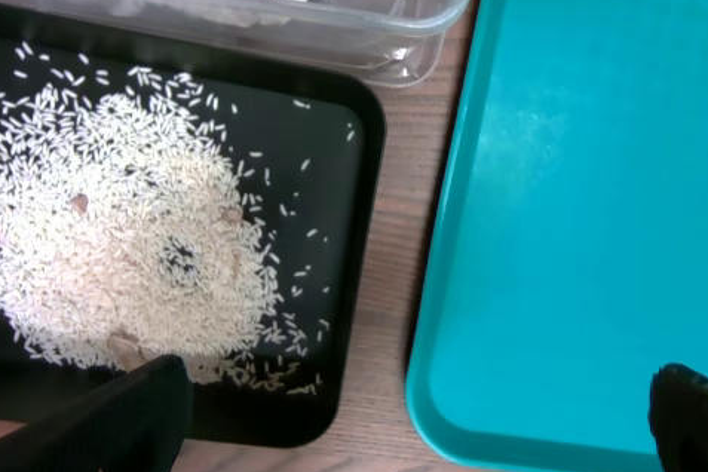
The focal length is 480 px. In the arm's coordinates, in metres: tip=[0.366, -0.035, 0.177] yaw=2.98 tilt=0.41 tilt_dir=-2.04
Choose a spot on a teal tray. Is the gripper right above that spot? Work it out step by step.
Teal tray: pixel (667, 223)
Spot straight below the gripper: (379, 249)
Gap right in the picture ≈ 0.177 m
Gap up in the picture ≈ 0.015 m
Picture right, in the arm's axes = (cos(yaw), sin(yaw)) = (cos(2.98), sin(2.98)) = (-0.987, 0.161)
Picture up, in the arm's axes = (-sin(yaw), cos(yaw)) = (-0.161, -0.987)
Move = gap right × picture right + gap up × picture up = 0.177 × (-0.987, 0.161) + 0.015 × (-0.161, -0.987) = (-0.177, 0.014) m
Target = tip + move = (0.366, -0.035) + (-0.177, 0.014) = (0.189, -0.021) m
Distance to move = √((-0.177)² + 0.014²) = 0.178 m
Lined up (within 0.02 m)? 0.178 ≥ 0.02, so no
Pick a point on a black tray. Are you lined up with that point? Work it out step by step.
Black tray: pixel (8, 388)
Spot straight below the gripper: (379, 249)
Gap right in the picture ≈ -0.193 m
Gap up in the picture ≈ -0.070 m
Picture right, in the arm's axes = (cos(yaw), sin(yaw)) = (cos(2.98), sin(2.98)) = (-0.987, 0.161)
Picture up, in the arm's axes = (-sin(yaw), cos(yaw)) = (-0.161, -0.987)
Move = gap right × picture right + gap up × picture up = -0.193 × (-0.987, 0.161) + (-0.070) × (-0.161, -0.987) = (0.202, 0.038) m
Target = tip + move = (0.366, -0.035) + (0.202, 0.038) = (0.568, 0.003) m
Distance to move = √(0.202² + 0.038²) = 0.206 m
Lined up (within 0.02 m)? 0.206 ≥ 0.02, so no
